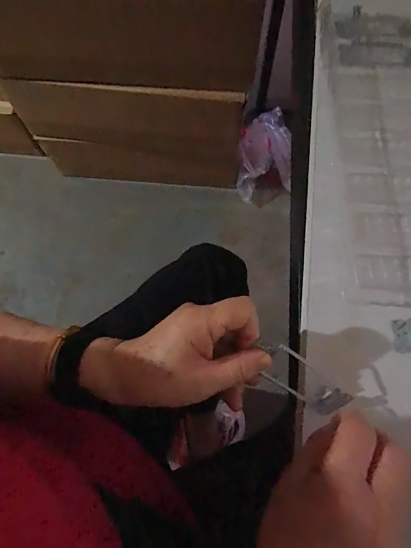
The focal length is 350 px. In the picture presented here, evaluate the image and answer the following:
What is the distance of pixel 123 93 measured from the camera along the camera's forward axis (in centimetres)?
87.3

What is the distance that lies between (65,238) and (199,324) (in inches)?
43.61

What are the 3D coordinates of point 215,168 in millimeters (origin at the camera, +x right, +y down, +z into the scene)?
(32, -335, 1106)

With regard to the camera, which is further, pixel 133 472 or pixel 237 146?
pixel 237 146

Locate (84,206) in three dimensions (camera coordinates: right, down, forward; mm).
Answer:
(-427, -239, 1244)

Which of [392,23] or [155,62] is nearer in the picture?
[392,23]

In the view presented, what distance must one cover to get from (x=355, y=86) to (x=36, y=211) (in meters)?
1.11

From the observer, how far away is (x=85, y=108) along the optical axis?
94.3 cm

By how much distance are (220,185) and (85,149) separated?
447 mm

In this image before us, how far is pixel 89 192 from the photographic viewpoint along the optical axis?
1.24 m

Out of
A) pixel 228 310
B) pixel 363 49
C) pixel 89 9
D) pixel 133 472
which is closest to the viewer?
pixel 228 310

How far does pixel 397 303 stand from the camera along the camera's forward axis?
362 millimetres

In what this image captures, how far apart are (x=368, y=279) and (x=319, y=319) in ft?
0.23

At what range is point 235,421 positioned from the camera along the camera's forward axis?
0.88 meters

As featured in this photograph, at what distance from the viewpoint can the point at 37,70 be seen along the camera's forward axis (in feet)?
2.77

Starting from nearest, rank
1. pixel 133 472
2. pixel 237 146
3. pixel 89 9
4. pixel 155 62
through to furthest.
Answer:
pixel 133 472 → pixel 89 9 → pixel 155 62 → pixel 237 146

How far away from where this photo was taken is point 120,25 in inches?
28.19

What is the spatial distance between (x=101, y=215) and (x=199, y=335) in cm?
108.2

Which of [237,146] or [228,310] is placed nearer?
[228,310]

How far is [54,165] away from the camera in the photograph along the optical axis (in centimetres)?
121.2

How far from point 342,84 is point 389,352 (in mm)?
330

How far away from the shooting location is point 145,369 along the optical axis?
0.28m

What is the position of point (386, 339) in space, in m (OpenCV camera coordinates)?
(0.180, 0.065, 0.353)
